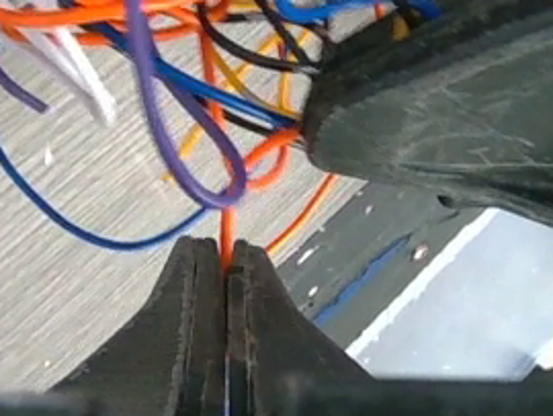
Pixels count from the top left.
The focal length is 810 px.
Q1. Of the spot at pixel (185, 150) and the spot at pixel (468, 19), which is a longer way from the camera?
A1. The spot at pixel (185, 150)

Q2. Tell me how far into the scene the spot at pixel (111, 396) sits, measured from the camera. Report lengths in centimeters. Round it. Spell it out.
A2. Eight centimetres

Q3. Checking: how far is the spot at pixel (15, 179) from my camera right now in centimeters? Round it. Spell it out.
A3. Eighteen centimetres

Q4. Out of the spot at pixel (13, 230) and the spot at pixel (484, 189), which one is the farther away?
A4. The spot at pixel (13, 230)

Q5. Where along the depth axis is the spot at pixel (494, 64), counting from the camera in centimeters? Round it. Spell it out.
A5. Ten centimetres

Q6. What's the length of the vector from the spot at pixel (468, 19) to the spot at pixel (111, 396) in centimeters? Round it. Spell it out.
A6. Six centimetres

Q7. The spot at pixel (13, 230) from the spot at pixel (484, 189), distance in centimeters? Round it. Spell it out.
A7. Thirteen centimetres

